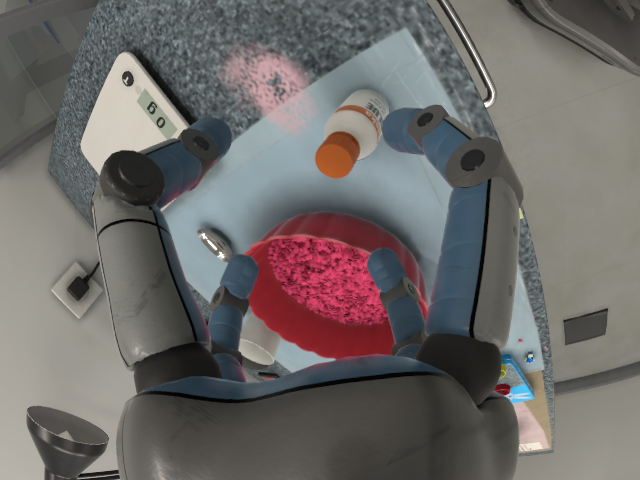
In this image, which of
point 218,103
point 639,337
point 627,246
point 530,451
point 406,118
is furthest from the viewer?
point 639,337

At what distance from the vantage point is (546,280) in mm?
1129

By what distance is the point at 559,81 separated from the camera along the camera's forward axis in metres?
0.657

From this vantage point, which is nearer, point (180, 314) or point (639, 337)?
point (180, 314)

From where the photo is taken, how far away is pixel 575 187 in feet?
2.749

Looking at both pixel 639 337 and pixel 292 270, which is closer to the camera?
pixel 292 270

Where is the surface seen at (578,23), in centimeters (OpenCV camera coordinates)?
(55.7, -46.7, 39.0)

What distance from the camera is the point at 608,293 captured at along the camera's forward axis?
1028mm

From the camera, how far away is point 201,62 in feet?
0.808

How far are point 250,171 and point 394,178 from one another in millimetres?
147

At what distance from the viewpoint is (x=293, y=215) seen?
0.337m

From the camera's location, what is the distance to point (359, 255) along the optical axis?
32.7 centimetres

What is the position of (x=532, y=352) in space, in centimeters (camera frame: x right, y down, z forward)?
(30.2, 16.0, 35.3)

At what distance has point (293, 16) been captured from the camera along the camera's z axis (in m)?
0.199

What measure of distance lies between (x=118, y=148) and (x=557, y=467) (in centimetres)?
243.6

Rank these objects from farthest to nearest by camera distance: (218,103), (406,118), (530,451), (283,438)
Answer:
1. (530,451)
2. (218,103)
3. (406,118)
4. (283,438)

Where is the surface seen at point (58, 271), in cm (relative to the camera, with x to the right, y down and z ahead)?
(-52.6, 6.3, 47.3)

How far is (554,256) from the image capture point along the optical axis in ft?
3.419

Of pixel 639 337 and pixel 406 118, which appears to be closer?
pixel 406 118

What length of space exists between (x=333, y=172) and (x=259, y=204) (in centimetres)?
18.7

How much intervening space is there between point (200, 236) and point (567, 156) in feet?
3.594

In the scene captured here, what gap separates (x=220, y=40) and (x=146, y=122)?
0.130m

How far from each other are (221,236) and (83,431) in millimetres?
417
